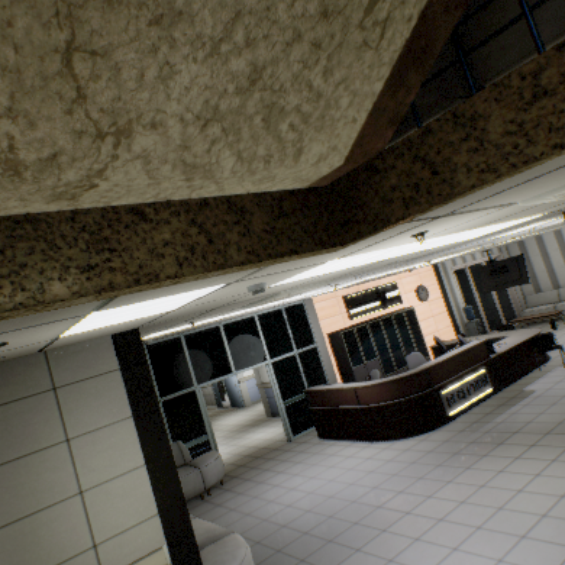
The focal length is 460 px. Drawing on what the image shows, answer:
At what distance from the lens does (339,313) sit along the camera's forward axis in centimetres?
1358

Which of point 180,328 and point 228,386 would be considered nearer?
point 180,328

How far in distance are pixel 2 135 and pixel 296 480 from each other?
8.69 m

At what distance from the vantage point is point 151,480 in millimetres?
4420

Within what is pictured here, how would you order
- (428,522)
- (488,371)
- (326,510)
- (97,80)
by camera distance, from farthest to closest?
(488,371)
(326,510)
(428,522)
(97,80)

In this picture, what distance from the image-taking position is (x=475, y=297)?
18186 millimetres

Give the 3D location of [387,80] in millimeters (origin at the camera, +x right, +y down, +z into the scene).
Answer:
(378, -749, 1789)

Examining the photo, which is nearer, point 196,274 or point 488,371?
point 196,274

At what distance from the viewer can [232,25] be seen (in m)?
1.25

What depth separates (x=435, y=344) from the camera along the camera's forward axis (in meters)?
15.7

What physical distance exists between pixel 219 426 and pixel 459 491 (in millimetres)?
10547

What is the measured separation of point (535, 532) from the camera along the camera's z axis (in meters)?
5.28

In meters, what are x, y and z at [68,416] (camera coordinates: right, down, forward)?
(-2.01, 1.26, 4.12)

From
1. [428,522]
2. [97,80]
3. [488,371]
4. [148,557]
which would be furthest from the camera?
[488,371]

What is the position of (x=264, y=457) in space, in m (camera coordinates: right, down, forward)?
(-0.48, 4.08, 10.77)

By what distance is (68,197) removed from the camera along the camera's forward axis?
139 centimetres

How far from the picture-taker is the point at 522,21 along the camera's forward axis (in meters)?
1.86

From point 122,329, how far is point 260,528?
443 cm

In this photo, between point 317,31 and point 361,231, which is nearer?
point 317,31

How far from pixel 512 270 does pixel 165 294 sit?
541 inches

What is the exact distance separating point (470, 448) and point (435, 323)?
831 centimetres

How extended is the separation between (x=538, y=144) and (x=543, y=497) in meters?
5.83

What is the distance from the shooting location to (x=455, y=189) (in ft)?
5.90
